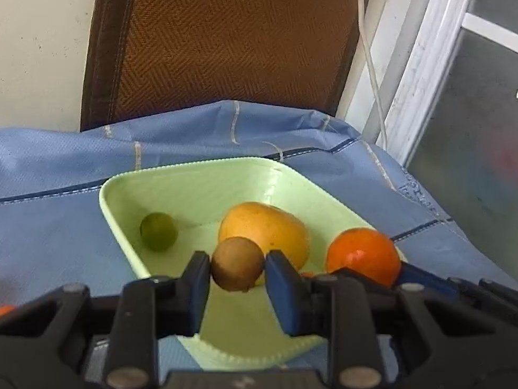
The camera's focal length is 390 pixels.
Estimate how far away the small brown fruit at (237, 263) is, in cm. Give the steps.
Actual span ≈ 2.0 cm
Opposite edges: (237, 237), (237, 290)
Apparent span = 290 - 237 = 53 px
Distance = focal length × actual span / apparent span = 390 × 2.0 / 53 = 14.7 cm
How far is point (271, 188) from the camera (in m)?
0.341
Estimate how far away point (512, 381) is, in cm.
4.8
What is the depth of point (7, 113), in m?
0.341
